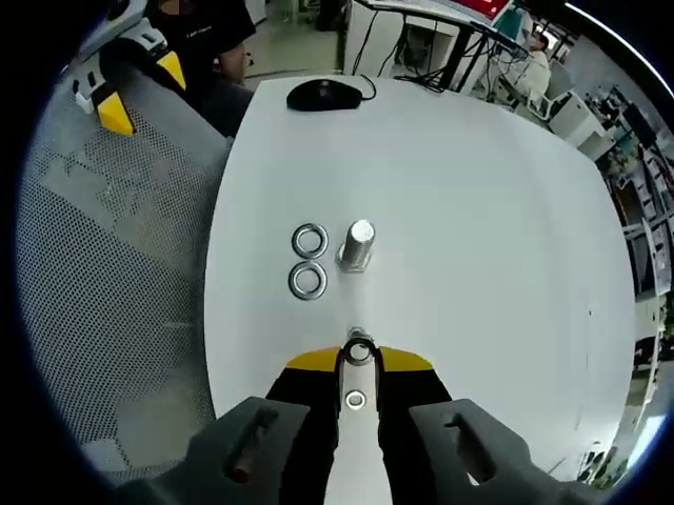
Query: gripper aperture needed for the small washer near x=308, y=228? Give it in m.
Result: It's about 0.035 m across.
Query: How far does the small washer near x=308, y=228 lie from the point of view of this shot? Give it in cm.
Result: It's 21.8 cm away.
